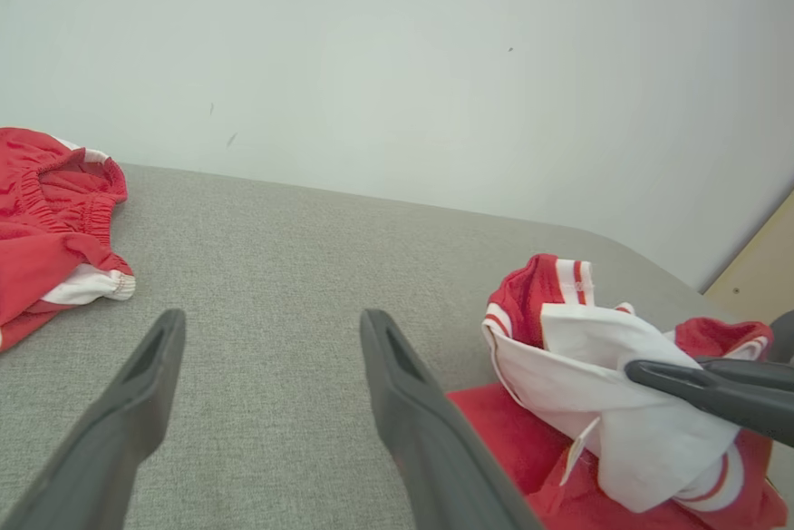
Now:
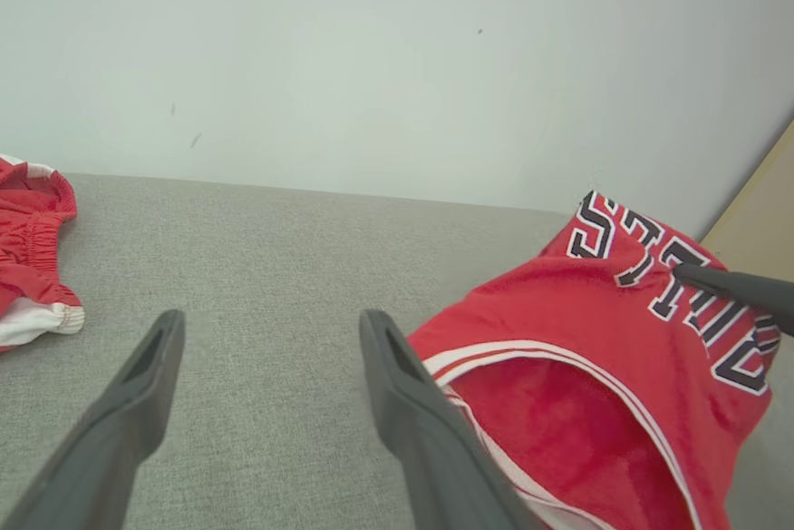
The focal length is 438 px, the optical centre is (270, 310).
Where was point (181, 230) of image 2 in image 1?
[219, 218]
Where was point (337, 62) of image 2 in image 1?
[372, 71]
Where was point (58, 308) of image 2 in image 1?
[115, 274]
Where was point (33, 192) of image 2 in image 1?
[88, 175]
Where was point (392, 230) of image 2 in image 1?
[415, 232]
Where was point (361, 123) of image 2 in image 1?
[391, 132]
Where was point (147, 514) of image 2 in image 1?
[185, 457]
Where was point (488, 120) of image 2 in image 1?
[515, 135]
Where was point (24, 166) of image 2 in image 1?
[81, 151]
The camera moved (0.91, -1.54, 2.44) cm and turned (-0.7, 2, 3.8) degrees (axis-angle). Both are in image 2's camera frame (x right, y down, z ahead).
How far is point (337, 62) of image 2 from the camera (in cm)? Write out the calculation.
Match in image 1: (372, 71)
Lens distortion: small
With the camera's turn undone = (372, 71) rotated by (0.7, -2, -3.8) degrees = (340, 60)
Parallax in x = 340 - 337 = 3 px, too small to triangulate
Estimated depth ≈ 54.2 cm
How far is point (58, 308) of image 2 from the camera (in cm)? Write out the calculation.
Match in image 1: (115, 274)
Lens distortion: small
With the camera's turn undone = (115, 274) rotated by (0.7, -2, -3.8) degrees = (95, 279)
Parallax in x = 95 - 58 = 37 px
Pixels from centre = 95 - 270 = -175 px
Depth = (focal length × move right - pixels from centre × move ahead) / parallax = (438 × 0.91 - (-175) × 2.44) / 37 = (398.58 - (-427)) / 37 = 825.58 / 37 = 22.3 cm
